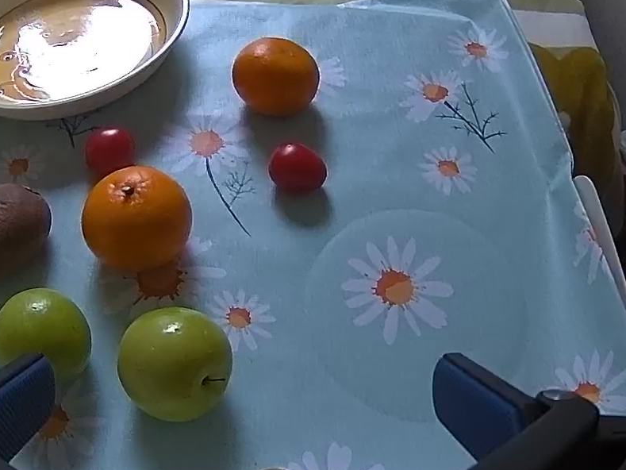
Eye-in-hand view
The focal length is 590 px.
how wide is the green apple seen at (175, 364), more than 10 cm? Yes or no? no
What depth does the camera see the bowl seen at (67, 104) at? 37.1 cm
